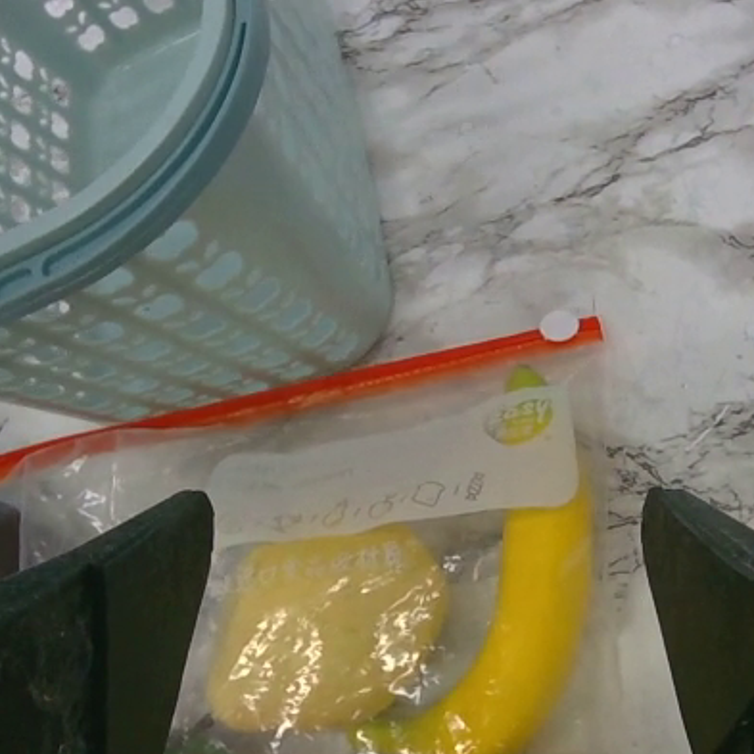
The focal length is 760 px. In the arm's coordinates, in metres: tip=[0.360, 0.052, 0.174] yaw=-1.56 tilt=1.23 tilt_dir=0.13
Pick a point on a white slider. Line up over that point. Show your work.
White slider: pixel (559, 325)
Where the gripper would land: (538, 570)
Error right in the picture ≈ 0.006 m
Error up in the picture ≈ 0.106 m
Picture right, in the arm's axes = (cos(yaw), sin(yaw)) = (cos(-1.56), sin(-1.56)) = (0.011, -1.000)
Picture up, in the arm's axes = (-sin(yaw), cos(yaw)) = (1.000, 0.011)
Move = error right * picture right + error up * picture up = 0.006 * (0.011, -1.000) + 0.106 * (1.000, 0.011) = (0.106, -0.005) m
Goal = tip + move = (0.360, 0.052) + (0.106, -0.005) = (0.466, 0.047) m
Distance to move = sqrt(0.106^2 + (-0.005)^2) = 0.106 m
Lined up to begin with (within 0.02 m)? 0.106 >= 0.02, so no
